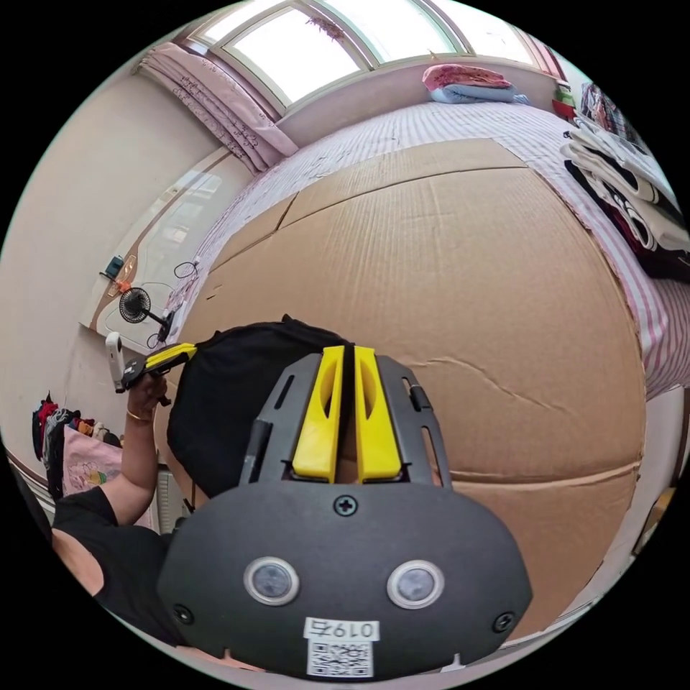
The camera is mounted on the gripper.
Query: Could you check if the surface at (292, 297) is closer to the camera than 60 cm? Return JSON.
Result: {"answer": true}
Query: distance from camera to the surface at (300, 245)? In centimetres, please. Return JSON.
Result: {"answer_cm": 55.9}
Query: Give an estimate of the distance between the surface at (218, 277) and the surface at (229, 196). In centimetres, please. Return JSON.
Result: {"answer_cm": 203.7}
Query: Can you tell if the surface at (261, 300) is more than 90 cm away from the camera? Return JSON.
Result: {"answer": false}
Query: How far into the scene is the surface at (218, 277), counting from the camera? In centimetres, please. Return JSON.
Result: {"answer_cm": 90.6}
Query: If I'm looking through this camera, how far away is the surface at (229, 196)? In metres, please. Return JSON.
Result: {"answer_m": 1.871}
